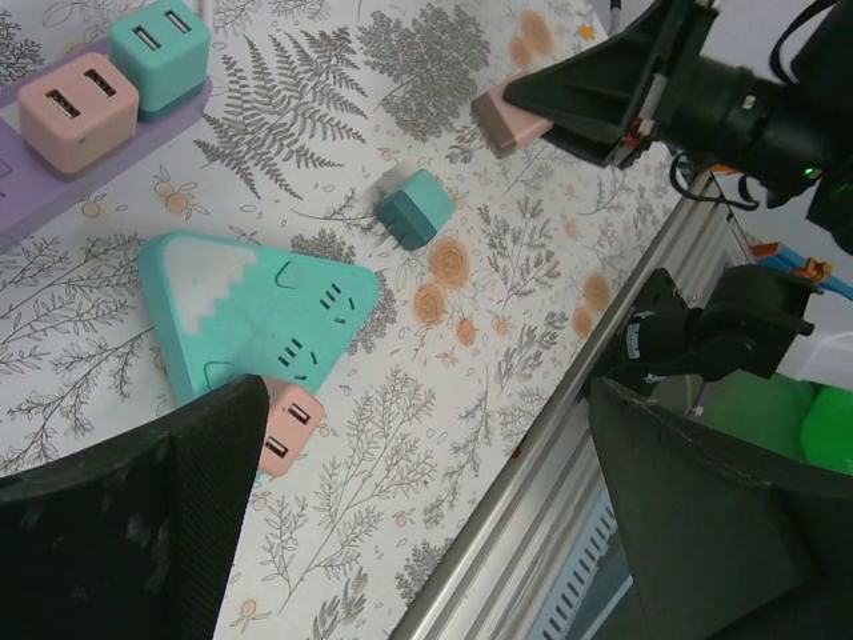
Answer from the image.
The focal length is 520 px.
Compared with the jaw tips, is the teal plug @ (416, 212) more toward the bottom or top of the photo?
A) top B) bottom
A

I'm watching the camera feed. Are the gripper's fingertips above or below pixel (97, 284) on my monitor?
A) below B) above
A

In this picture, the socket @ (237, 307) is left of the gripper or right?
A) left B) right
A

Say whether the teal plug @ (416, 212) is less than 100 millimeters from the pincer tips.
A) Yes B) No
B

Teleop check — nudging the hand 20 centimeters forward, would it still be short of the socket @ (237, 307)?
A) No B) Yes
A

